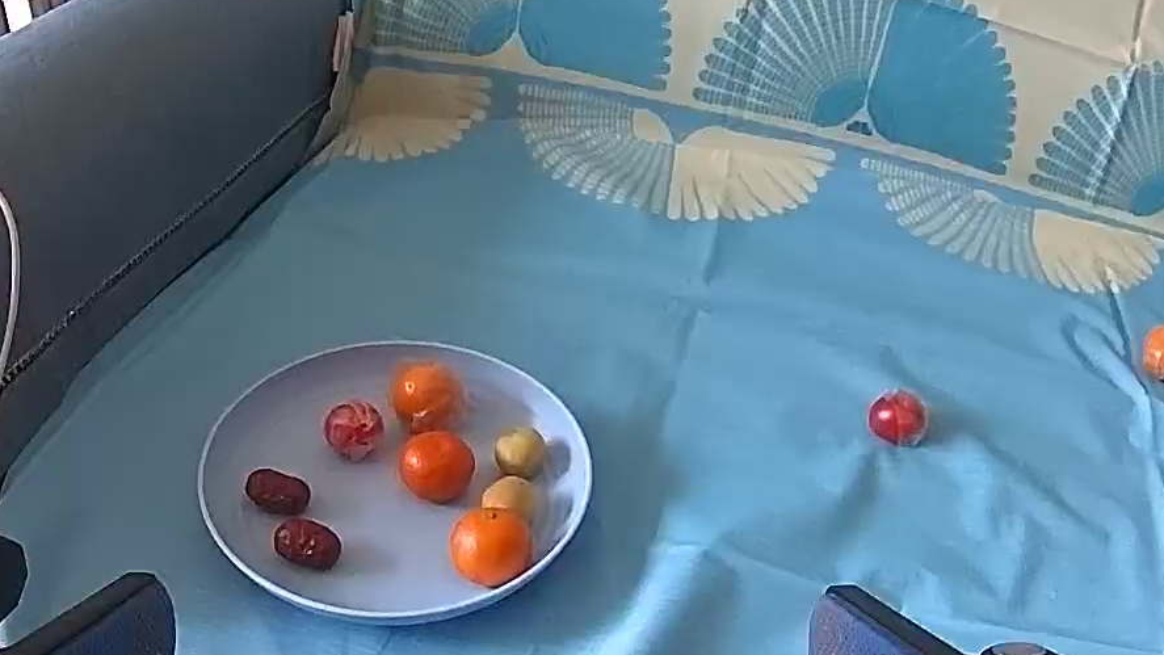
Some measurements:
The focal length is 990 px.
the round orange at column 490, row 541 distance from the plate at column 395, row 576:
5.2 centimeters.
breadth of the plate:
20.1 centimeters.
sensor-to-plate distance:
46.5 centimeters.
